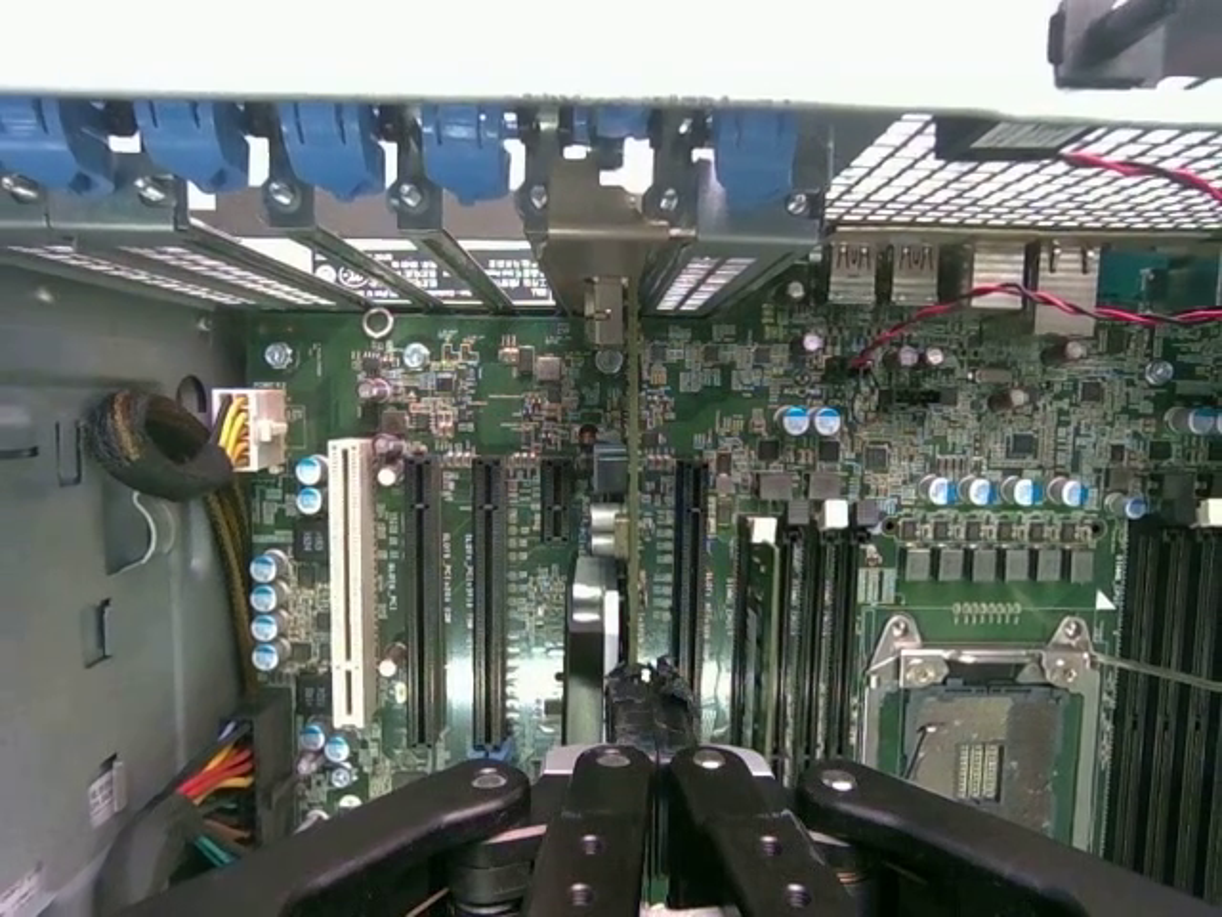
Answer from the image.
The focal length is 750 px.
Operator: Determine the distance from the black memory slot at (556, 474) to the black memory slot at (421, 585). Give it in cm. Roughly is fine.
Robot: They're about 5 centimetres apart.
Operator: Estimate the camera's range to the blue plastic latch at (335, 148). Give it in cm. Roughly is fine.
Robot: I'd estimate 10 centimetres.
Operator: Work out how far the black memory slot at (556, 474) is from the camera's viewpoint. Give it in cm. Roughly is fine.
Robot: About 23 centimetres from the camera.
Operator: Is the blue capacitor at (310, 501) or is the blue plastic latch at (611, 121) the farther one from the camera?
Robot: I think the blue capacitor.
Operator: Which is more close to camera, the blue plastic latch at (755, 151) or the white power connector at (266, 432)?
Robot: Closer: the blue plastic latch
